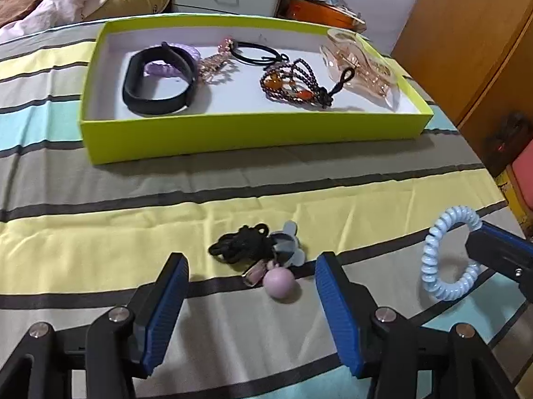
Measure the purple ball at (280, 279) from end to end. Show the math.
Real size ~ 1.5 cm
Edge pixels: (269, 295), (288, 269)
Size in pixels = sqrt((288 - 269)**2 + (295 - 269)**2) = 32 px
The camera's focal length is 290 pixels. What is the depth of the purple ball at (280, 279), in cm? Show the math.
Depth = focal length * real size / size in pixels = 290 * 1.5 / 32 = 13.6 cm
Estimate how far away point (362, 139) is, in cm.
21.7
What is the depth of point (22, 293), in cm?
10.2
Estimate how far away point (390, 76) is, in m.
0.244
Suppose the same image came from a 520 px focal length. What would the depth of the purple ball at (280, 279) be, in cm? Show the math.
Depth = focal length * real size / size in pixels = 520 * 1.5 / 32 = 24.4 cm
